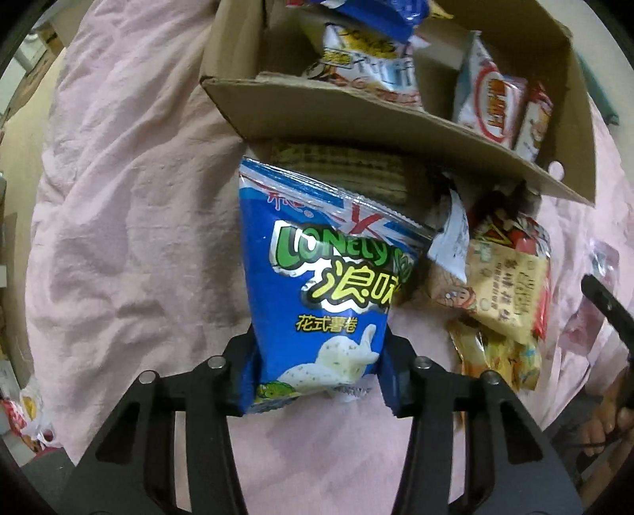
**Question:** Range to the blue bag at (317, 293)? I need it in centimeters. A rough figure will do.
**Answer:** The blue bag at (317, 293) sits about 8 cm away.

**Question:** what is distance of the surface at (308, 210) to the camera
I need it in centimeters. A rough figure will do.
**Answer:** Its depth is about 9 cm.

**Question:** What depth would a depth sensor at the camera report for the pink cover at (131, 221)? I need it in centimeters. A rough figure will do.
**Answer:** That's 11 cm.

